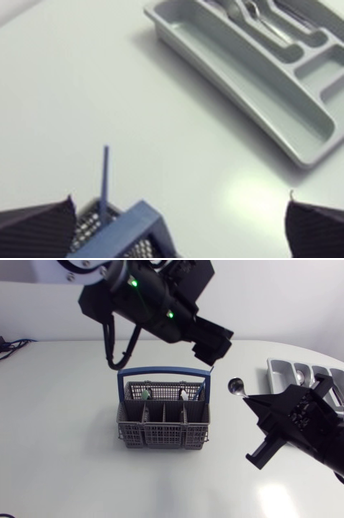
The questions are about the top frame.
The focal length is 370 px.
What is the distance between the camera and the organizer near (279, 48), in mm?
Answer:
around 566 millimetres
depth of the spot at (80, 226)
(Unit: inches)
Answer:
around 11.9 inches
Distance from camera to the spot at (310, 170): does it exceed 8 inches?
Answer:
yes
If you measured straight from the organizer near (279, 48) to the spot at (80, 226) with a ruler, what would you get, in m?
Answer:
around 0.422 metres
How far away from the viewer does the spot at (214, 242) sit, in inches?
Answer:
around 15.8 inches
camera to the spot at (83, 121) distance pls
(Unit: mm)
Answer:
around 507 millimetres
